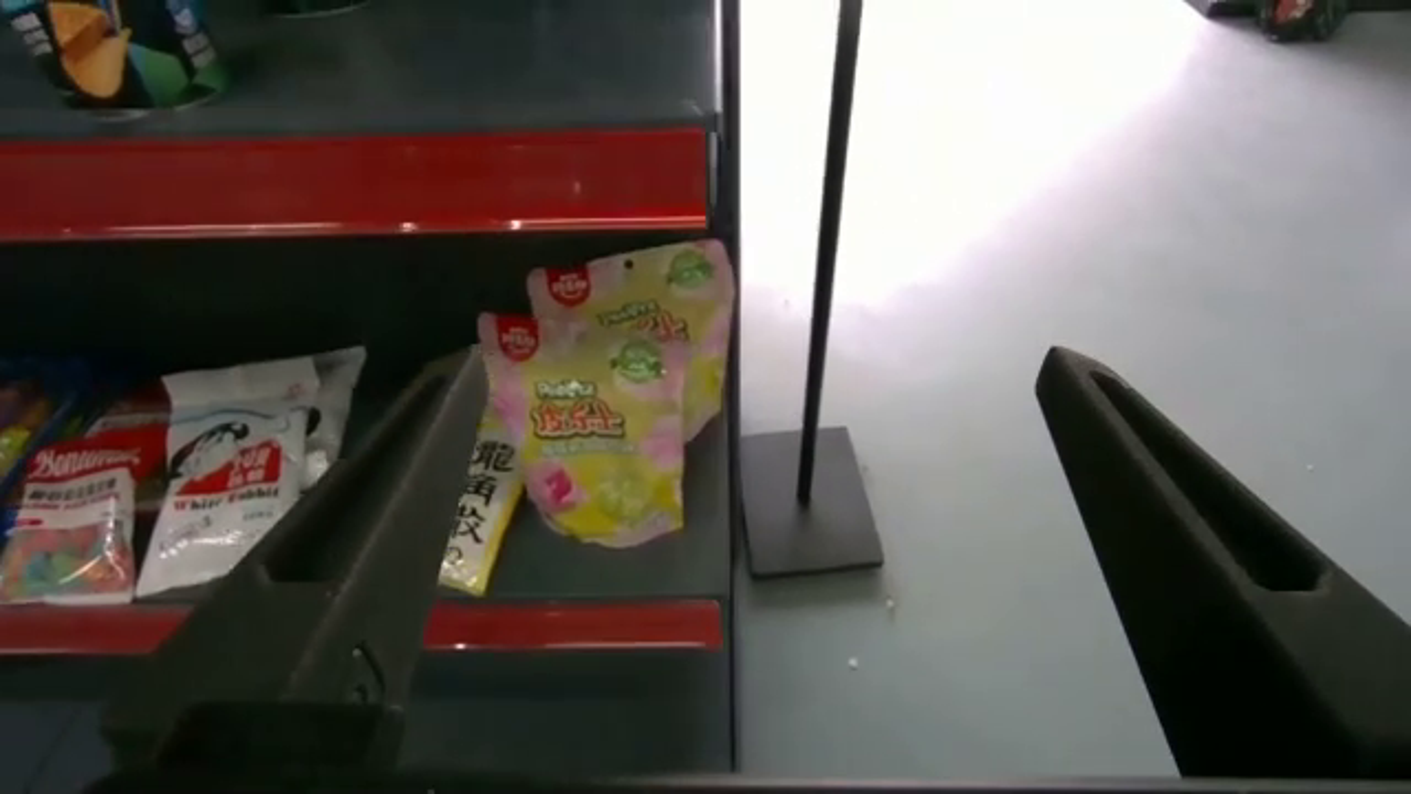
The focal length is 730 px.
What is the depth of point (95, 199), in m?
0.315
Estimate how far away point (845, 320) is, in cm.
156.6
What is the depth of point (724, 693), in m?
0.965
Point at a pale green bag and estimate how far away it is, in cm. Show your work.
Position in the image: (607, 395)
Endpoints: (507, 428), (681, 434)
Size in pixels = √((681 − 507)² + (434 − 428)²) = 174 px
Physical size ≈ 14.7 cm
Depth = focal length × physical size ÷ size in pixels = 730 × 14.7 ÷ 174 = 61.7 cm
